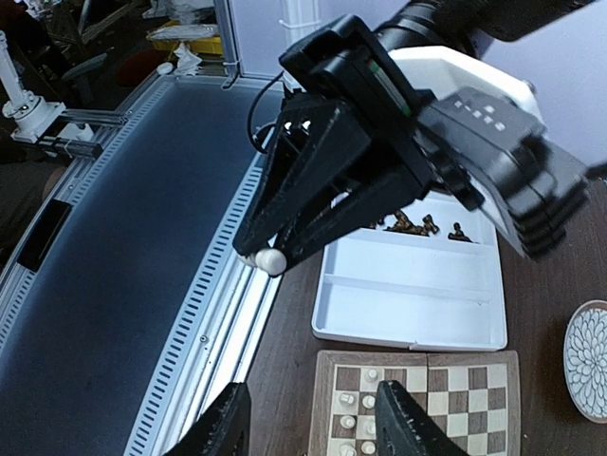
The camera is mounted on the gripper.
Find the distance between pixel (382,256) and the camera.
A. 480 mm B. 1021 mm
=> A. 480 mm
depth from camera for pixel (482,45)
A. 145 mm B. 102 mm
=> A. 145 mm
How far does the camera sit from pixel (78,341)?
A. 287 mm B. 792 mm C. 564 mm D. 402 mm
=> D. 402 mm
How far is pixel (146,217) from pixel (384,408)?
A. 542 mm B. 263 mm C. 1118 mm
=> A. 542 mm
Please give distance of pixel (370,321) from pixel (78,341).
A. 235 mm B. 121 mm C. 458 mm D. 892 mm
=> C. 458 mm
